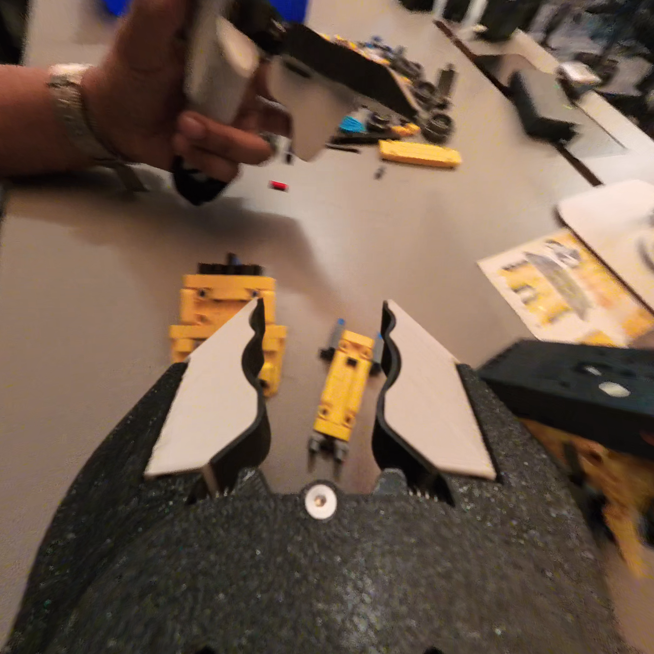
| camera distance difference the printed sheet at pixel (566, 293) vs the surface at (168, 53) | 101 mm |
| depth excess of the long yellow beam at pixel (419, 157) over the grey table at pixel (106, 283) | 96 mm |
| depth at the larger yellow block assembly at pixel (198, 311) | 174 mm |
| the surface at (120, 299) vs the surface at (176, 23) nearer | The surface at (176, 23) |
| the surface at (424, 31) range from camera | 455 mm |
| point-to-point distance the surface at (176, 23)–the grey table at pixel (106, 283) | 161 mm |
